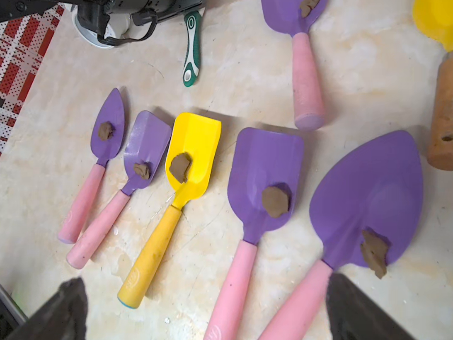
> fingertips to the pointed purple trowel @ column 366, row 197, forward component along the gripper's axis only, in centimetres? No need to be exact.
Still 12 cm.
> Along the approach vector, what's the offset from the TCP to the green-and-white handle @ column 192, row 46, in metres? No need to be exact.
Roughly 0.33 m.
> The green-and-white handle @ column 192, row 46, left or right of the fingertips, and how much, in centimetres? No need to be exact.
Best guess: 2 cm to the left.
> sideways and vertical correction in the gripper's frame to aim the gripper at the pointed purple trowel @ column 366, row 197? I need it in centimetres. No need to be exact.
It's 13 cm to the right and 5 cm down.
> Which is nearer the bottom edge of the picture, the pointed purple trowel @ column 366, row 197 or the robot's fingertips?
The robot's fingertips are nearer the bottom of the picture than the pointed purple trowel @ column 366, row 197.
